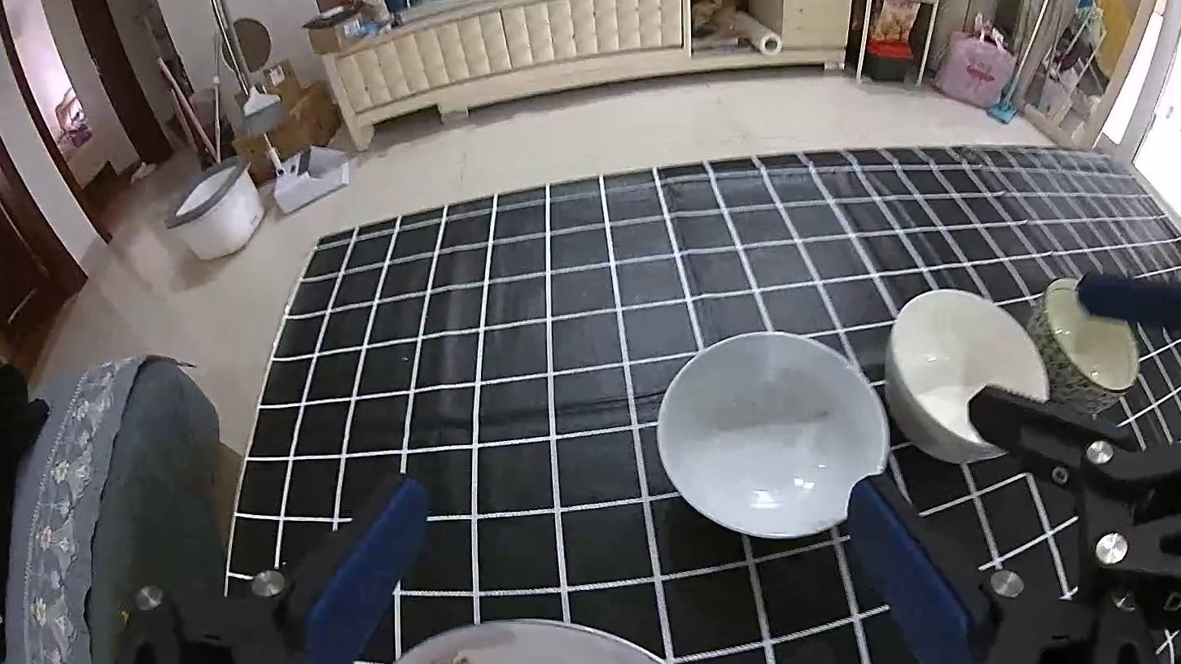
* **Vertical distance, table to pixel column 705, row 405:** 0.037 meters
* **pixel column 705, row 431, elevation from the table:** 0.030 meters
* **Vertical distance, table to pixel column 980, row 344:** 0.034 meters
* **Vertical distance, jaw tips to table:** 0.145 meters
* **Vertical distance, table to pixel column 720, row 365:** 0.047 meters
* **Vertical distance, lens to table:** 0.270 meters
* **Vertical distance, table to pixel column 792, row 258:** 0.000 meters
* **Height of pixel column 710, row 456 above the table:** 0.024 meters
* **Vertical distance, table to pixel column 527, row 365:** 0.000 meters
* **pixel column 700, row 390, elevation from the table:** 0.043 meters
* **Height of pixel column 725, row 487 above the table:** 0.016 meters
